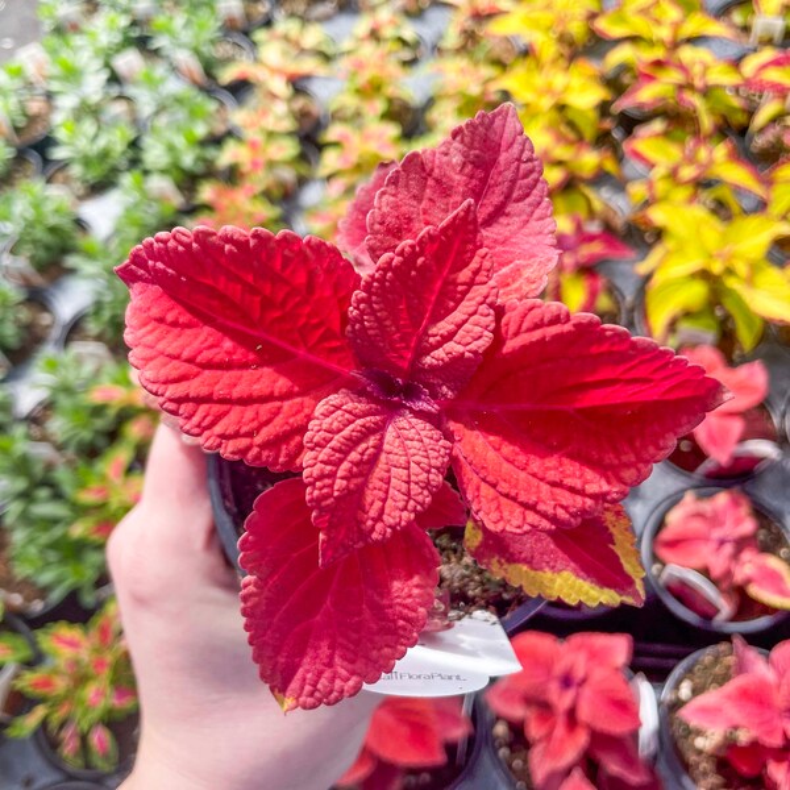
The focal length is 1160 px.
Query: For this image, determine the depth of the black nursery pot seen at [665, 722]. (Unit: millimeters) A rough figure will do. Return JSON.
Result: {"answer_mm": 642}
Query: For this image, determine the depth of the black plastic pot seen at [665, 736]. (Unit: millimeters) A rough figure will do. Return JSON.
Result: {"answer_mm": 639}
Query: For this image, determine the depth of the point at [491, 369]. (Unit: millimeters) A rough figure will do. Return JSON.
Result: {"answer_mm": 393}
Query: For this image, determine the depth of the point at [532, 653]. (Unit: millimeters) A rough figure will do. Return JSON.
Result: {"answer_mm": 617}
